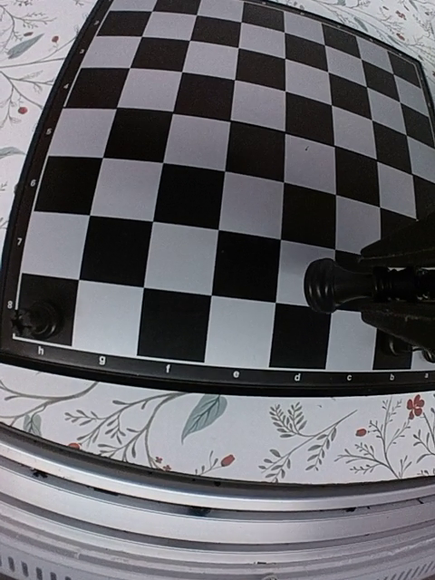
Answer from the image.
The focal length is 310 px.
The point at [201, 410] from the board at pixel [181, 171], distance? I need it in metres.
I get 0.123 m.
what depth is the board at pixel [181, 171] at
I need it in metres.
Maybe 0.146 m.
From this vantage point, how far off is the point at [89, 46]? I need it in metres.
0.144 m or so.
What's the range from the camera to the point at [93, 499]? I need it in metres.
It's 0.142 m away.
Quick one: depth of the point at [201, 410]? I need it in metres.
I'd say 0.155 m.
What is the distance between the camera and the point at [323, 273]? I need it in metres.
About 0.103 m from the camera.
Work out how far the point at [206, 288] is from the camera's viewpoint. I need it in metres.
That's 0.143 m.
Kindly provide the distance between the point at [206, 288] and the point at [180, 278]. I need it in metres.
Straight line: 0.013 m.
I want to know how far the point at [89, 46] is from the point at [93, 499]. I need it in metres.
0.278 m or so.
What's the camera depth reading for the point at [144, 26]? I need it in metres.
About 0.150 m from the camera.
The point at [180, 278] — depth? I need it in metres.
Around 0.142 m.
